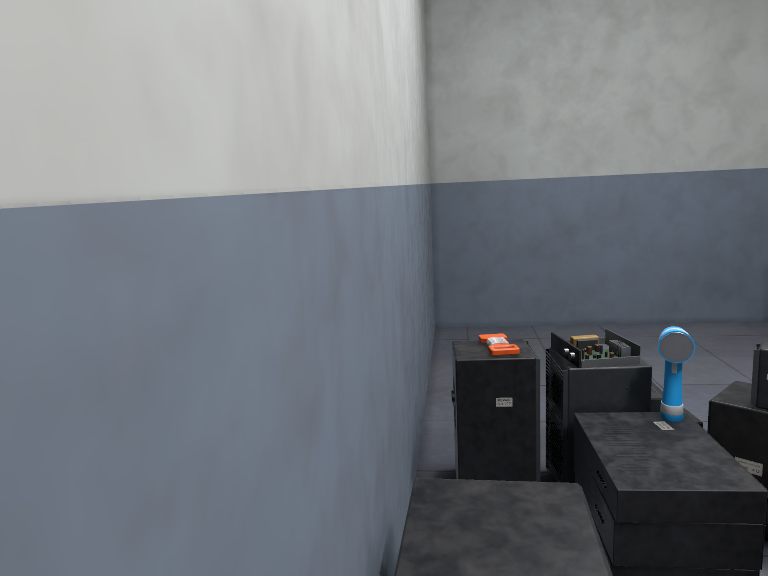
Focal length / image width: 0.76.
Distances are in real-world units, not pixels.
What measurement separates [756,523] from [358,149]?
3.424ft

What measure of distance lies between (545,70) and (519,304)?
138.2 centimetres

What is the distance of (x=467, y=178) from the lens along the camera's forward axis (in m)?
3.56

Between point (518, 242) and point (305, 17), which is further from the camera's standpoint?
point (518, 242)

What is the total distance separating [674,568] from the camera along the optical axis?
1187 mm

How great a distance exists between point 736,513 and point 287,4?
1.21 m

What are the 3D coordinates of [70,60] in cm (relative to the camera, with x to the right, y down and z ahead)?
(-12.0, -8.7, 22.6)

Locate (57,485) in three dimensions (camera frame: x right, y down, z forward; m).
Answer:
(-0.116, 0.070, 0.210)

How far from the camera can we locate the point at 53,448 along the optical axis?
0.21m

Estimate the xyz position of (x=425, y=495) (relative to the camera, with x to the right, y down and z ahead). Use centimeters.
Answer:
(7.3, 36.6, 104.1)

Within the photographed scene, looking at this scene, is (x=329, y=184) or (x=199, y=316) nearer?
(x=199, y=316)

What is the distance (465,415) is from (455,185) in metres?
2.16

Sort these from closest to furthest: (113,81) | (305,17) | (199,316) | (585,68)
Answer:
(113,81)
(199,316)
(305,17)
(585,68)

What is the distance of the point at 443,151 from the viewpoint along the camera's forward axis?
354.8cm

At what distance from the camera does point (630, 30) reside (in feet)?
10.87

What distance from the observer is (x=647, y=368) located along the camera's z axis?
5.109 ft

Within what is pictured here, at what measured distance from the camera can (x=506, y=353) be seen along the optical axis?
162.9cm

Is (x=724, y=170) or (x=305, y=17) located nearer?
(x=305, y=17)

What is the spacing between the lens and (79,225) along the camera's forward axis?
226mm

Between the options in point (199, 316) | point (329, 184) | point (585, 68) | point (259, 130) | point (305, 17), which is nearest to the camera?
point (199, 316)

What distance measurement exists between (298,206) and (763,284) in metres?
3.73

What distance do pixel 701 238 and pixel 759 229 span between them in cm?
31.8

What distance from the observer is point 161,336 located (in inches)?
11.25
